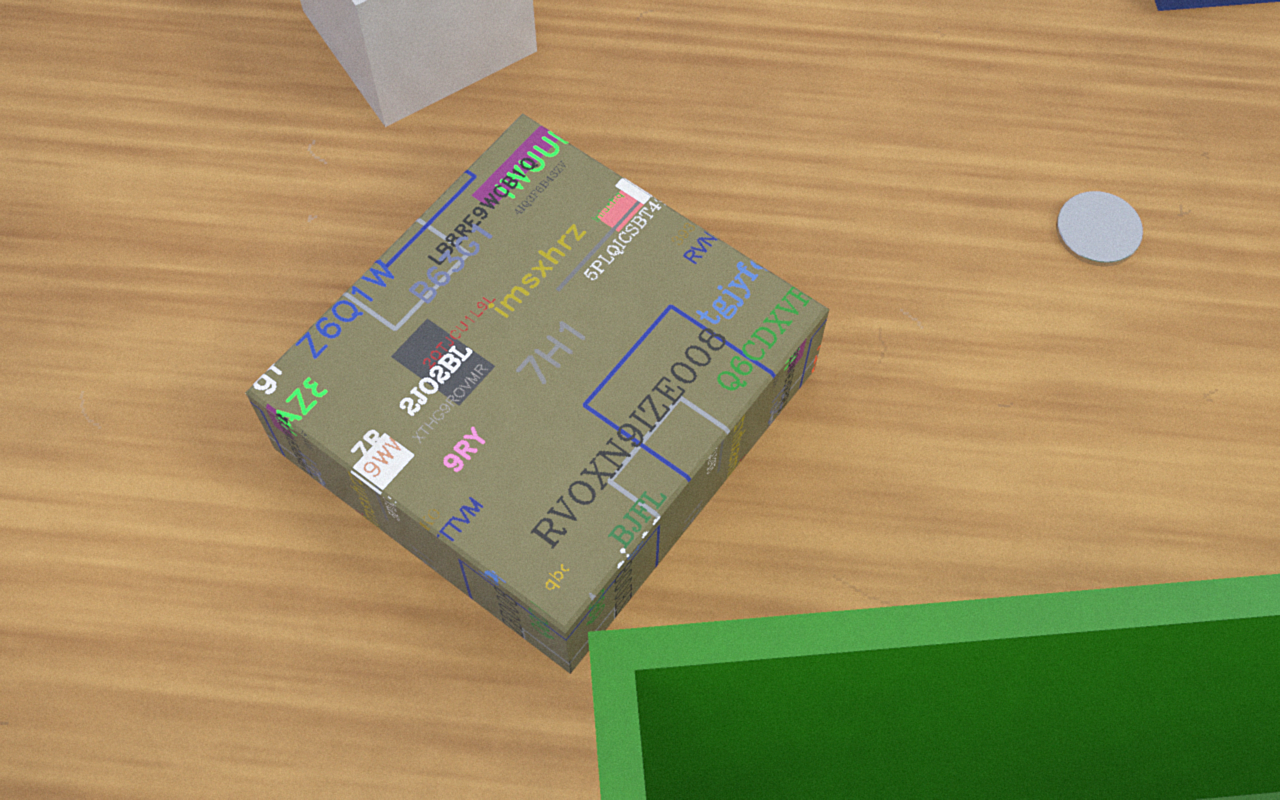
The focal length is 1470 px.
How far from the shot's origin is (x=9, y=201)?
331 mm

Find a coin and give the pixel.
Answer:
[1099, 228]

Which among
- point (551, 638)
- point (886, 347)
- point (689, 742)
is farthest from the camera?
point (886, 347)

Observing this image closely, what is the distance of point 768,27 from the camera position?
35.5 cm

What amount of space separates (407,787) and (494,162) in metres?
0.126

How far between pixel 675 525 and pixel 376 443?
5.9 cm

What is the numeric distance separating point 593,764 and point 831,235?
128mm

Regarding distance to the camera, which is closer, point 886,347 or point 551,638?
point 551,638

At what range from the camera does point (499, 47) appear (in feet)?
1.121

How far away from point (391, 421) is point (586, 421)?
37mm

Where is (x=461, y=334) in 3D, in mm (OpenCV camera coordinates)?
(-35, -13, 285)

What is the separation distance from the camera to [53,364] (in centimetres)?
31.3

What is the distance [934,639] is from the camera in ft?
0.533

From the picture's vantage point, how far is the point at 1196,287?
0.323 meters

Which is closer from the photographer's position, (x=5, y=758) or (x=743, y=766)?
(x=743, y=766)

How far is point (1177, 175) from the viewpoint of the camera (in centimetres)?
33.6

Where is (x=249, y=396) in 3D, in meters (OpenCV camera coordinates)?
(-0.074, -0.001, 0.280)

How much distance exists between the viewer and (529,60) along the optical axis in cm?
35.0
